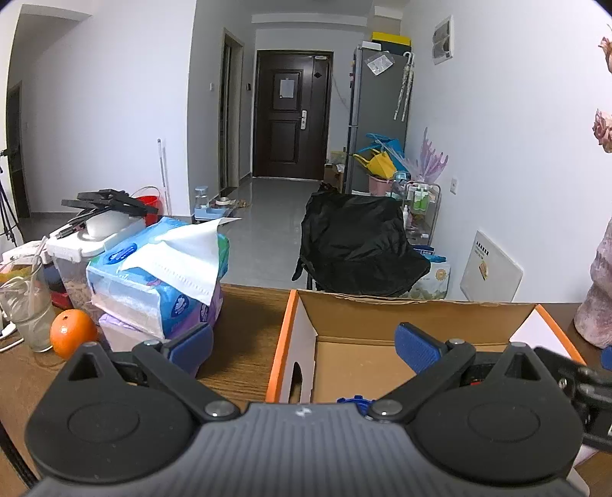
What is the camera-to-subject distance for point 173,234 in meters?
0.26

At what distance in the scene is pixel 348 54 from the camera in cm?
348.1

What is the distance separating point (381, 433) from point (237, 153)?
383.6cm

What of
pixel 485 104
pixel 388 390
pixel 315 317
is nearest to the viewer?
pixel 388 390

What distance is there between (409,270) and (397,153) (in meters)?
1.35

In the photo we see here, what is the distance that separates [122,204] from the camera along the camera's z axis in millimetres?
264

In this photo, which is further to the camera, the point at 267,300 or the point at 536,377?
the point at 267,300

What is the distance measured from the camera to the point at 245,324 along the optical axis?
0.34 meters

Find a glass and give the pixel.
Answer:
(25, 302)

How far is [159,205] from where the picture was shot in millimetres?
2419

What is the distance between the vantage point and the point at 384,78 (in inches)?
88.40

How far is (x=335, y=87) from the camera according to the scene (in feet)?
12.33

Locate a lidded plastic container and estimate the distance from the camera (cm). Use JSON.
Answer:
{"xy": [88, 245], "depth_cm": 24.9}

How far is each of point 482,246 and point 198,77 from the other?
257.9cm

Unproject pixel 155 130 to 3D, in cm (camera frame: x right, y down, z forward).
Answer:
(-131.7, -109.6, 211.6)

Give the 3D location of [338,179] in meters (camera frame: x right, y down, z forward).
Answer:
(0.442, -0.994, 3.678)

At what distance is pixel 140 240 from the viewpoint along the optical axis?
253mm

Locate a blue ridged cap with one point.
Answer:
(354, 400)

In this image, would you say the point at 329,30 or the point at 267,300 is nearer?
the point at 267,300

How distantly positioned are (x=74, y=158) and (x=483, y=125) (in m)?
3.54

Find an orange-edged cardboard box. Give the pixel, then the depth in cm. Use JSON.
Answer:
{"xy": [291, 337], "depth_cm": 24.0}

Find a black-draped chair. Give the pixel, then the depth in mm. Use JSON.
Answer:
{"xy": [356, 245], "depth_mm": 1346}
